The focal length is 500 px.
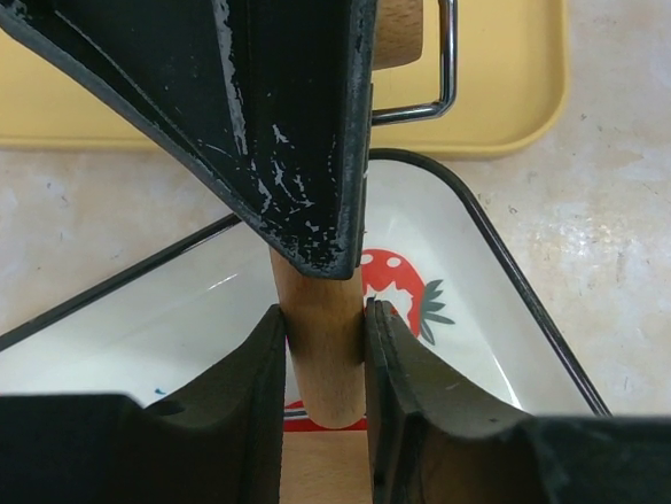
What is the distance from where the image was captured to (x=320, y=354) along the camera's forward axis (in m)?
0.138

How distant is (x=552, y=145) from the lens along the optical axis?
0.731 ft

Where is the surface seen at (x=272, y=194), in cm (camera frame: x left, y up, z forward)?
(1.3, 1.2, 10.0)

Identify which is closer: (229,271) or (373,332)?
(373,332)

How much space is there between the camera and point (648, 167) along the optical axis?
0.215m

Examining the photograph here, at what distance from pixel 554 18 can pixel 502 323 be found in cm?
14.4

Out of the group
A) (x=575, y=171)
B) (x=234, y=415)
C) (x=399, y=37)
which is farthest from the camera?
(x=575, y=171)

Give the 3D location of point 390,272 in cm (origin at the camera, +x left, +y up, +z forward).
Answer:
(-2.4, -0.9, 21.5)

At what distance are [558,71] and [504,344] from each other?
0.124 meters

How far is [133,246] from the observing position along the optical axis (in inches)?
9.33

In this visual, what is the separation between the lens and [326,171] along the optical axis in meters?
0.094

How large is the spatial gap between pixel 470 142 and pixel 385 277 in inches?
2.87

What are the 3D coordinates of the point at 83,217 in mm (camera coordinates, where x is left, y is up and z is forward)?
(125, 17, 244)

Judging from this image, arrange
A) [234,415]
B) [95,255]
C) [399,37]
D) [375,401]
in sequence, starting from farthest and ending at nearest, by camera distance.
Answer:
[95,255] > [375,401] > [399,37] > [234,415]

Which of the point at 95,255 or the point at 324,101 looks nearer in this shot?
the point at 324,101

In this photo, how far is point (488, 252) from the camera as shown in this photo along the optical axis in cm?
20.0

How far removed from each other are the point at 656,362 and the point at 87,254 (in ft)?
0.838

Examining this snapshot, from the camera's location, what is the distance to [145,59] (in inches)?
3.55

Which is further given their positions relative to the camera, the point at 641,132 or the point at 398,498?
the point at 641,132

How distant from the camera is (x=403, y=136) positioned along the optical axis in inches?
8.99

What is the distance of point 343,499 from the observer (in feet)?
0.640

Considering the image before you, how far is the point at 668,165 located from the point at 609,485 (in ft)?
0.748

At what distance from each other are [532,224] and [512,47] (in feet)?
0.285
